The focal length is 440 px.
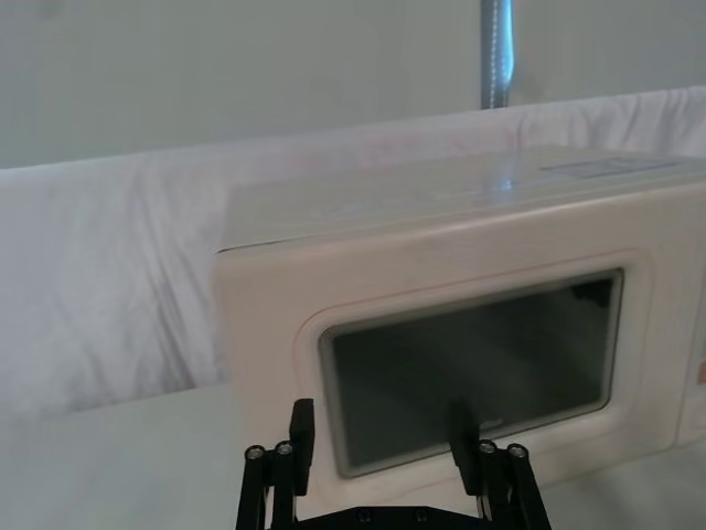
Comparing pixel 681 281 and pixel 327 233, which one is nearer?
pixel 327 233

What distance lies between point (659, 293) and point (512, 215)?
0.485 ft

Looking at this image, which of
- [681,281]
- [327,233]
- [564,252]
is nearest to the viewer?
[327,233]

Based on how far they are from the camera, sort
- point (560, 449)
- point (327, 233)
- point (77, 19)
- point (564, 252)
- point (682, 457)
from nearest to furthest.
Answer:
point (327, 233)
point (564, 252)
point (560, 449)
point (682, 457)
point (77, 19)

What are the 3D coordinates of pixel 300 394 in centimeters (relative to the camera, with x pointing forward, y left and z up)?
(27.6, 3.5, -8.1)

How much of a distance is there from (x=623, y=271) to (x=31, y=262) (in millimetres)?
648

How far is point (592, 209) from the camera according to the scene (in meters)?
0.29

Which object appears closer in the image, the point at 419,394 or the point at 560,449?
the point at 419,394

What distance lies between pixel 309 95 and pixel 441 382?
25.60 inches

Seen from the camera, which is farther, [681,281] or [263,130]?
[263,130]

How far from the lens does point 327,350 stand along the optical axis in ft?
0.90

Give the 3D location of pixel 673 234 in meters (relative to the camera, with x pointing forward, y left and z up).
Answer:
(0.314, -0.230, 0.023)

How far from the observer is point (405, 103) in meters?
0.84

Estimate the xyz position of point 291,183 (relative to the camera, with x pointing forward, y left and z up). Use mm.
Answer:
(489, 72, 92)

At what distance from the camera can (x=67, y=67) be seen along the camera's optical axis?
2.347 feet

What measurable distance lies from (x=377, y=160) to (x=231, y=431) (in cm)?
39.0

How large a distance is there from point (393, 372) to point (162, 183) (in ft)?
1.36

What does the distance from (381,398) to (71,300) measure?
0.48 m

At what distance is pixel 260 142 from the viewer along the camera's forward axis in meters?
0.58

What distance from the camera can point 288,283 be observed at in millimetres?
248

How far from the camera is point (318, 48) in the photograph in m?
0.79

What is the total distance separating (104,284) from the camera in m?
0.57

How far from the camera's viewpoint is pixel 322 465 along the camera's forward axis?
30.3 cm
